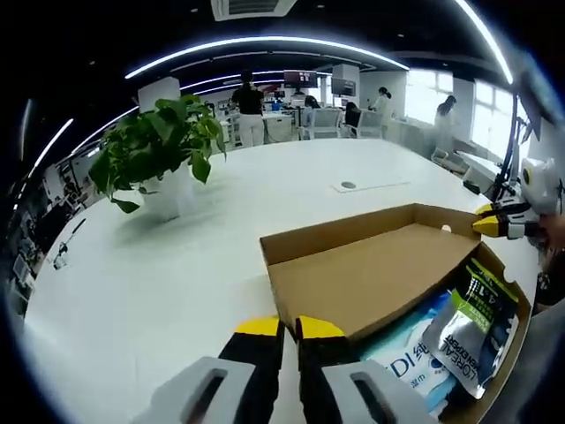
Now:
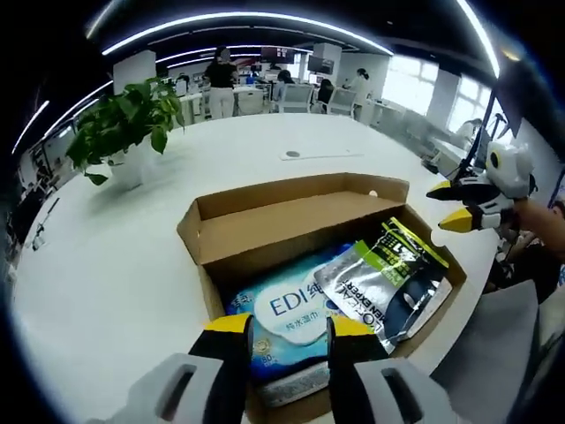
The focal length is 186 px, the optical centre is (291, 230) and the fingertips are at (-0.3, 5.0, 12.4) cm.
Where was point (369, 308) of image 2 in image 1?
[467, 359]
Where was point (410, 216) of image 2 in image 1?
[486, 254]
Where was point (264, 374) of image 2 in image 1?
out of view
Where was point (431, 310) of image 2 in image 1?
[507, 347]
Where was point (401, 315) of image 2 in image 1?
[489, 359]
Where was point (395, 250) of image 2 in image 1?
[480, 294]
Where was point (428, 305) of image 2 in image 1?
[506, 343]
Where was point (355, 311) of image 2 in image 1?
[456, 365]
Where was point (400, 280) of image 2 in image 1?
[487, 325]
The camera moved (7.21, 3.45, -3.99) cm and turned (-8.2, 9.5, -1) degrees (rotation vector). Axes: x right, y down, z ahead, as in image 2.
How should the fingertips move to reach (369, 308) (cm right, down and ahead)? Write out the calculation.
Match in image 1: (467, 359)
Lens distortion: too large to triangulate
Estimated depth ≈ 16.4 cm
Right of the camera ≈ 7.9 cm
Down from the camera ≈ 7.8 cm
Offset = (right, down, depth) - fingertips = (7.9, 7.8, 16.4) - (-0.3, 5.0, 12.4) = (8.2, 2.8, 4.0) cm
Would closing now pinch that exact spot? no
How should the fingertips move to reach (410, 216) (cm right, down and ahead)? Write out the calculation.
Match in image 1: (486, 254)
Lens distortion: too large to triangulate
Estimated depth ≈ 24.3 cm
Right of the camera ≈ 18.4 cm
Down from the camera ≈ -2.1 cm
Offset = (right, down, depth) - fingertips = (18.4, -2.1, 24.3) - (-0.3, 5.0, 12.4) = (18.7, -7.1, 11.9) cm
Would closing now pinch that exact spot? no
